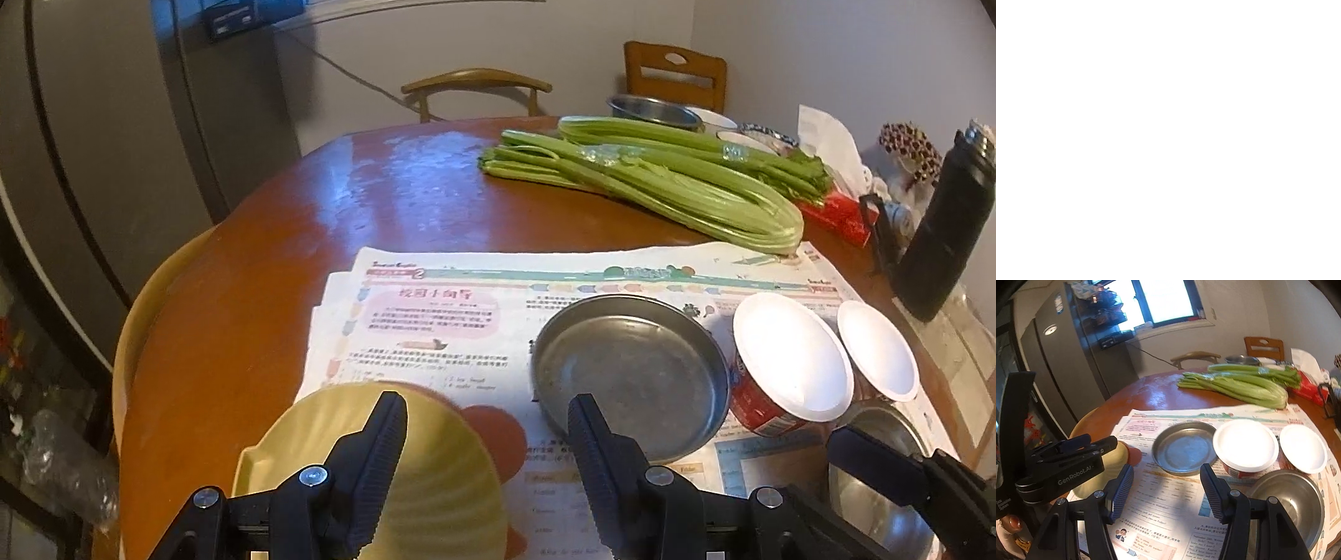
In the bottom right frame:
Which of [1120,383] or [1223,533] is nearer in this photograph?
[1223,533]

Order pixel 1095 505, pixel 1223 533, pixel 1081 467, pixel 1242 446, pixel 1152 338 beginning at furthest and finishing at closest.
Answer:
pixel 1152 338, pixel 1242 446, pixel 1223 533, pixel 1081 467, pixel 1095 505

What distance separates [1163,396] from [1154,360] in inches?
40.87

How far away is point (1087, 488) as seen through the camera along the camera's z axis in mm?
200

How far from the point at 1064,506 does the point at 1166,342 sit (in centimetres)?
145.4

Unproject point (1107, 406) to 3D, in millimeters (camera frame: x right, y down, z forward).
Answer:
(-272, -64, 577)

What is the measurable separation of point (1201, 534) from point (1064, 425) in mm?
1675

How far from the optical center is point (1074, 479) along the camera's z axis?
0.081m

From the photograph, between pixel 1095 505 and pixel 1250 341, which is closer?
pixel 1095 505

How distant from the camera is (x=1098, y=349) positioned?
0.863 m

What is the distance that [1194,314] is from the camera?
1.087 meters

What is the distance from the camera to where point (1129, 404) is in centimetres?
52.2

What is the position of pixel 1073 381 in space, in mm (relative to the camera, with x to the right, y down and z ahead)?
(-742, -319, 868)

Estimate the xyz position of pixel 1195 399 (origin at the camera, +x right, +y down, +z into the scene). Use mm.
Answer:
(87, -68, 435)

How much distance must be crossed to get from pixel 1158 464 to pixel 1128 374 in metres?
1.256

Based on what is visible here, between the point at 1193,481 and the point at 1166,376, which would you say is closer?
the point at 1193,481

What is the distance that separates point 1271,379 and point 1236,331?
108.7 centimetres

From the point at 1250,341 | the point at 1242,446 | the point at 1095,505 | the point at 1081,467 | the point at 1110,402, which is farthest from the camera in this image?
the point at 1250,341

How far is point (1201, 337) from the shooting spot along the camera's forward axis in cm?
115.4

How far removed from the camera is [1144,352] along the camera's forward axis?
1.324 m

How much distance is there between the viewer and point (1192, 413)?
1.210 feet

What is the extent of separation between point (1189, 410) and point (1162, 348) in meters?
1.152

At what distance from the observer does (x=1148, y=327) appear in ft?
3.790
